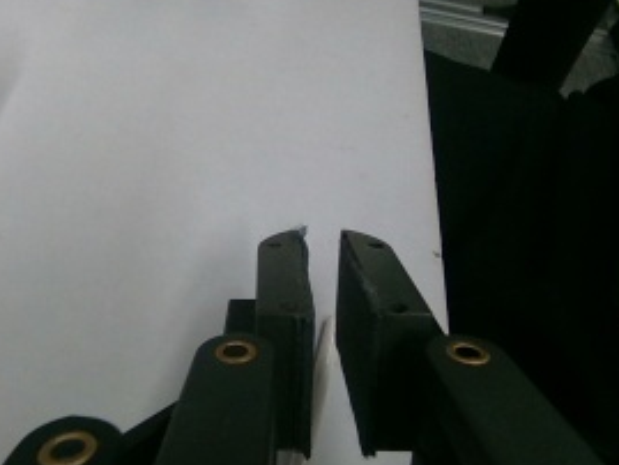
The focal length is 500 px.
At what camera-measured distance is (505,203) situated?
236 millimetres

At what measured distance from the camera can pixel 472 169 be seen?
24.9cm

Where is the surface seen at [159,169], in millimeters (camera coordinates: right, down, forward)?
(-43, -18, 141)

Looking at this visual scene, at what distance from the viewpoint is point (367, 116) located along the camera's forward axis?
16.6 centimetres

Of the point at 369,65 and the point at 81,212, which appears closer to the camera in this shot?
the point at 81,212

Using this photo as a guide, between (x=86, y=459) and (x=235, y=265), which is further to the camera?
(x=235, y=265)

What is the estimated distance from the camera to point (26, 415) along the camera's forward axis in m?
0.105

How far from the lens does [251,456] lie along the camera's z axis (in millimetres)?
49

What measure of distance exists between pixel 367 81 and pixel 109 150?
88mm

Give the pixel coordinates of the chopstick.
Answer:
(323,360)

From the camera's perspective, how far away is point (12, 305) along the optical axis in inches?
4.52

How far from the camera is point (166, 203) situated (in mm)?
136

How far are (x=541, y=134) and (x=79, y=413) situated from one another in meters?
0.248

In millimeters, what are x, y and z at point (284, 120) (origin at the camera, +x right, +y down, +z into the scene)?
(-8, -35, 158)

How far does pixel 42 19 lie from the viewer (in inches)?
6.27

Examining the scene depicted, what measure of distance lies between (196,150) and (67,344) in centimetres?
6.5

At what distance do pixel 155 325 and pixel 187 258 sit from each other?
20 millimetres

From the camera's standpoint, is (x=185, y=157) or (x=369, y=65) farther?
(x=369, y=65)
